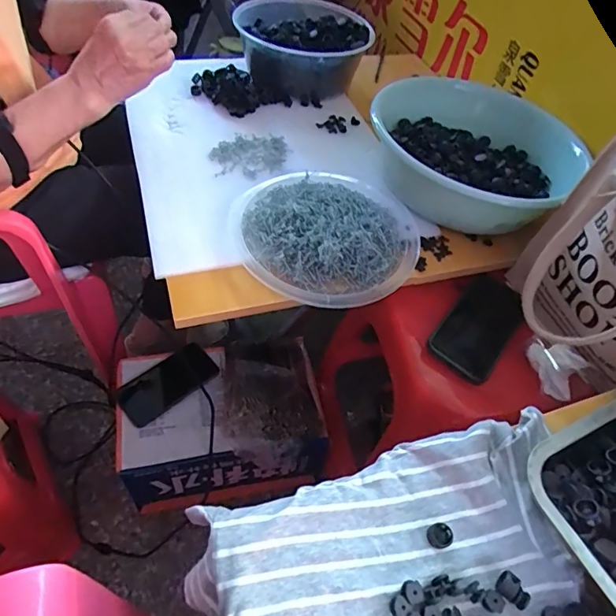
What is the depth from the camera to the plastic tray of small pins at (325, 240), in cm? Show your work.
Opposite edges: (234, 240), (420, 240)
Actual size across the line of sight ≈ 23.7 cm
Apparent size = 420 - 234 = 186 px
Focal length ≈ 460 px
Distance = focal length × actual size / apparent size = 460 × 23.7 / 186 = 58.6 cm
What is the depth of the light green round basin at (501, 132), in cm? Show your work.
Opposite edges: (371, 103), (573, 190)
Actual size across the line of sight ≈ 30.7 cm
Apparent size = √((573 - 371)² + (190 - 103)²) = 220 px
Distance = focal length × actual size / apparent size = 460 × 30.7 / 220 = 64.2 cm
